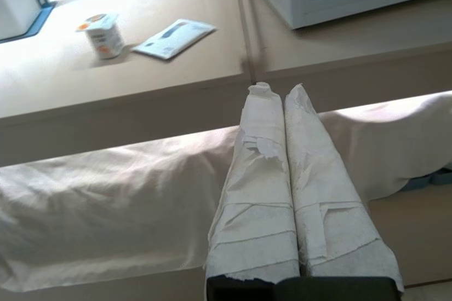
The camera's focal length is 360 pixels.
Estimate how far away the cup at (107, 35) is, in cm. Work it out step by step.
Real span ≈ 7.3 cm
Opposite edges: (92, 17), (121, 51)
Span in pixels = √((121 - 92)² + (51 - 17)²) = 45 px
Distance from the camera = focal length · real span / span in pixels = 360 · 7.3 / 45 = 58.4 cm
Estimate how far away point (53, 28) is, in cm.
76.8
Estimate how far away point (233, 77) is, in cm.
52.4
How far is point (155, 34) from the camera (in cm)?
66.6
